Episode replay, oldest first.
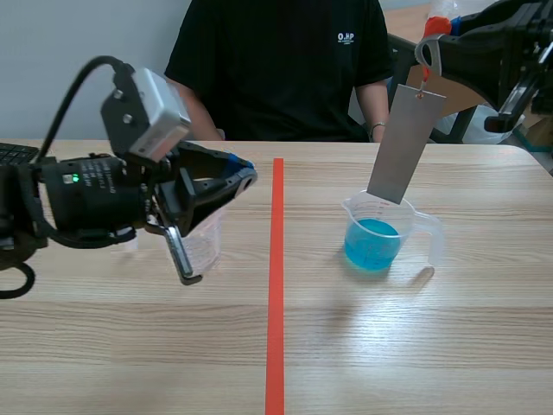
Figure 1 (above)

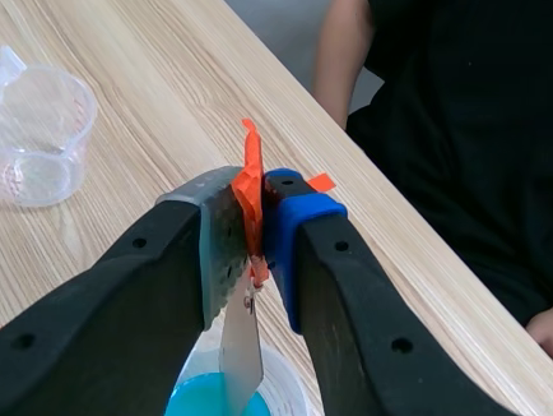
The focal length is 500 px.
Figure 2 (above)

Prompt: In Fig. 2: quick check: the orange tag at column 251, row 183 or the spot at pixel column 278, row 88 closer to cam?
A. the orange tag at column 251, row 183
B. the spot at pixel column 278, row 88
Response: A.

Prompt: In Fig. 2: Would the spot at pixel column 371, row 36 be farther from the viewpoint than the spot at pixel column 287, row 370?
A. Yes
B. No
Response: A.

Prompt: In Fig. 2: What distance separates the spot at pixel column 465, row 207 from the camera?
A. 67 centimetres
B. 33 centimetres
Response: A.

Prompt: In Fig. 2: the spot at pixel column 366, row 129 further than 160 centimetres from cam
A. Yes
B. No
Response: B.

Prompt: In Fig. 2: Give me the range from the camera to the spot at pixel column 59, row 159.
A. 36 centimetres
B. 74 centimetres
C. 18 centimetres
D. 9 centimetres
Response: A.

